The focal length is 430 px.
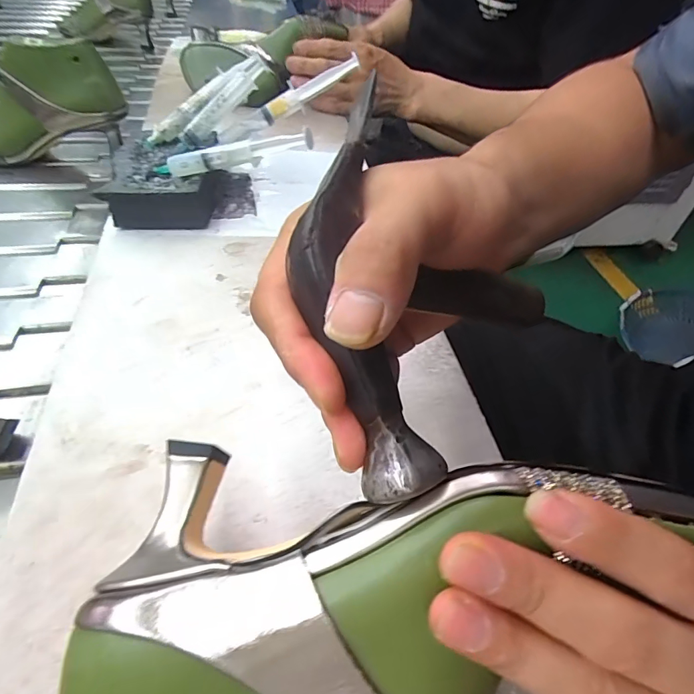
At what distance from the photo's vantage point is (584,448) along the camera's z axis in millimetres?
378

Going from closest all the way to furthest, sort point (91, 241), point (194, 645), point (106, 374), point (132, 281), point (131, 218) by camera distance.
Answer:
1. point (194, 645)
2. point (106, 374)
3. point (132, 281)
4. point (131, 218)
5. point (91, 241)

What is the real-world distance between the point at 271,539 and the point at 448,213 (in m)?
0.17

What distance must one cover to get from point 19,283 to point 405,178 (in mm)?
395

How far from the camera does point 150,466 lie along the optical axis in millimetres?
225

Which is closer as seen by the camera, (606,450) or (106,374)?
(106,374)

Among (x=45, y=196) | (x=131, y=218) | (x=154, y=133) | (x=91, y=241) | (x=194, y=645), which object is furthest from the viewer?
(x=45, y=196)

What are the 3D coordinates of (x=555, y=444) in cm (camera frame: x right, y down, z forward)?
(18.6, 8.7, 38.8)

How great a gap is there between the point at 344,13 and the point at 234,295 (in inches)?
79.60

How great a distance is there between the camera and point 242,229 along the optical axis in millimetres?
378

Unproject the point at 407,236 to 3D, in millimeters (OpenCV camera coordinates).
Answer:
(18, -34, 132)

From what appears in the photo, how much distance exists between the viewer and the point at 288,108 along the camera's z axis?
1.249 feet

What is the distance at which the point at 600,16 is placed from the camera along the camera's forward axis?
0.59 metres

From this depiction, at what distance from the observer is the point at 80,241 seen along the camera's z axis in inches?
17.47

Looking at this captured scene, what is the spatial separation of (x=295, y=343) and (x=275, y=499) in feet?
0.35

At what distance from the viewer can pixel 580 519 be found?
12.7 cm

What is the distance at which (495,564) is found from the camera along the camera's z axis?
4.85 inches

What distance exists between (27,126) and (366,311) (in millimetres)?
574

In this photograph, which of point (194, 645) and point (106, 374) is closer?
point (194, 645)

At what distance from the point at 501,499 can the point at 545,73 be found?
0.67 meters

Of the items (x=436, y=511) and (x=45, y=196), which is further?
(x=45, y=196)

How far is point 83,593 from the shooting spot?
184 mm

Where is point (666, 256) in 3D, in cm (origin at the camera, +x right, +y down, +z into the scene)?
(128.4, -36.4, 174.7)
